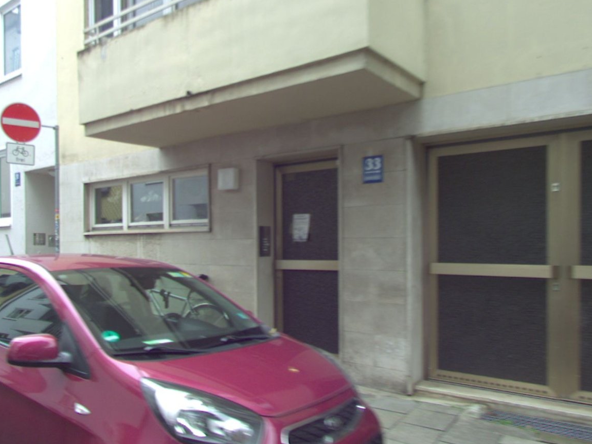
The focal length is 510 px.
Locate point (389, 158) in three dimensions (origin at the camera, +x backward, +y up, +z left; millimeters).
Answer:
(-4957, 571, -849)

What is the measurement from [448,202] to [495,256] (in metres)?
0.61

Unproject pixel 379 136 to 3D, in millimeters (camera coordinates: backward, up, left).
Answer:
(-5002, 775, -758)

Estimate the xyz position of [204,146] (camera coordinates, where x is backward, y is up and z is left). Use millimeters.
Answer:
(-6229, 897, 1129)

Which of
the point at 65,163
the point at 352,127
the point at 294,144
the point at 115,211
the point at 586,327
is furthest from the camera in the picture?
the point at 115,211

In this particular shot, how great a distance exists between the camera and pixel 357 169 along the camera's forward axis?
5110mm

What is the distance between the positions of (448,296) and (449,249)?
416 mm

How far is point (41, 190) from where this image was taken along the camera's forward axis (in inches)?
364

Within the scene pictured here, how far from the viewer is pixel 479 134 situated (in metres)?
4.85

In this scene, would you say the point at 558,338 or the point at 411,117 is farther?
the point at 411,117

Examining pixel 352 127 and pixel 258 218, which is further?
pixel 258 218

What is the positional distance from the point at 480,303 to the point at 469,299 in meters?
0.10

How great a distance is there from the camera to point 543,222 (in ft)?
15.0

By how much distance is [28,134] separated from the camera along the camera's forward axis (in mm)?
7413

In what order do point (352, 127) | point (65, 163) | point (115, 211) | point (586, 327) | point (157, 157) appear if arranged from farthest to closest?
point (115, 211)
point (65, 163)
point (157, 157)
point (352, 127)
point (586, 327)

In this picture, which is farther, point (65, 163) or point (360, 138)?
point (65, 163)

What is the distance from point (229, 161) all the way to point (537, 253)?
326cm

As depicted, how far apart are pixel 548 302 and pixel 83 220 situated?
6.11m

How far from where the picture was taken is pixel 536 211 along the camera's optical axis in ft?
15.2

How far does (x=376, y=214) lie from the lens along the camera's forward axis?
196 inches

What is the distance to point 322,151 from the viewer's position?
5.58m

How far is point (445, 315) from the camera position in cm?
491

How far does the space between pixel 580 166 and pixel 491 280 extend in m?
1.10
